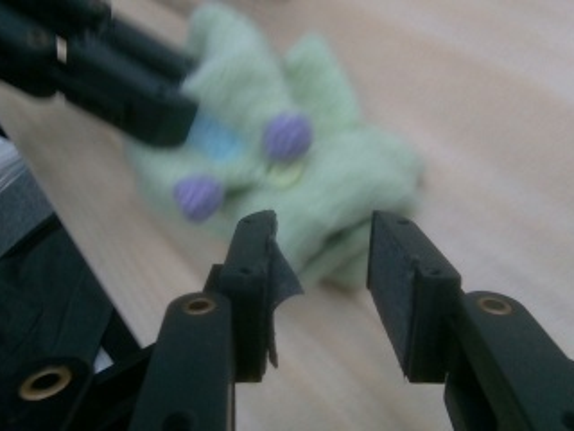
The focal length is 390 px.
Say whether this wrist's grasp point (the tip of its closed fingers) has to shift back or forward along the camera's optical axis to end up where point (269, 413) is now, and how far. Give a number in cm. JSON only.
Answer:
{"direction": "forward", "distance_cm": 2.2}

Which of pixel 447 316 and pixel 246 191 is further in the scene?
pixel 246 191

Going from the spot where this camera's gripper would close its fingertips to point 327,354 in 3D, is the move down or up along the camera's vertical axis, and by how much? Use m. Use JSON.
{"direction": "down", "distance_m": 0.041}

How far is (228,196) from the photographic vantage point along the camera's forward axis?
0.111 meters

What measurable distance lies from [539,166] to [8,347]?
33.5 centimetres

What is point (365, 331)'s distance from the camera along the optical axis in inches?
5.40

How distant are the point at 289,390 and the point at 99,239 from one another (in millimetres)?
115

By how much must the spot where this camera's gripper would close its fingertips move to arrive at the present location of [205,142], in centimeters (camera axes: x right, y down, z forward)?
(-3.2, -3.0, 0.2)

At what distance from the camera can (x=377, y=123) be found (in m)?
0.173

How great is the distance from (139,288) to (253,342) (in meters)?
0.115

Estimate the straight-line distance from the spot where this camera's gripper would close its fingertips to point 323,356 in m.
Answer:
0.048

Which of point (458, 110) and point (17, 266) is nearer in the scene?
point (458, 110)

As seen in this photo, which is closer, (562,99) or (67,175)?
(562,99)

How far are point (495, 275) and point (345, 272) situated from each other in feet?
0.168

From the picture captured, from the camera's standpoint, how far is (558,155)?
5.75 inches

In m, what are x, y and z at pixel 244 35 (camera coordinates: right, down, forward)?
(-0.013, -0.056, 0.120)

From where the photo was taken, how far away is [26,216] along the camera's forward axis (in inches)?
39.43

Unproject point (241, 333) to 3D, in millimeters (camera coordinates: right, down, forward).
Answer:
(-8, 21, 70)

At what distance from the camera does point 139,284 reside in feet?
0.557

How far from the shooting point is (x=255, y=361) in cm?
7.1

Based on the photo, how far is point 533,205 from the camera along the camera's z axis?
5.53 inches

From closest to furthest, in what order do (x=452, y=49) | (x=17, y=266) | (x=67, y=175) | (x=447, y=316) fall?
(x=447, y=316) < (x=452, y=49) < (x=67, y=175) < (x=17, y=266)

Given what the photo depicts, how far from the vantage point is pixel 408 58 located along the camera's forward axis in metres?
0.184

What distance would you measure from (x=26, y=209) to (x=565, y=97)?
3.838 ft

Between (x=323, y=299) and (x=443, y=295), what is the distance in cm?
7.9

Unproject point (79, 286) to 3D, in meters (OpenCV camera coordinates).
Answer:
(-0.156, 0.053, 0.291)

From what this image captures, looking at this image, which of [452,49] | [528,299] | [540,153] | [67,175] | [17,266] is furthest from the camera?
[17,266]
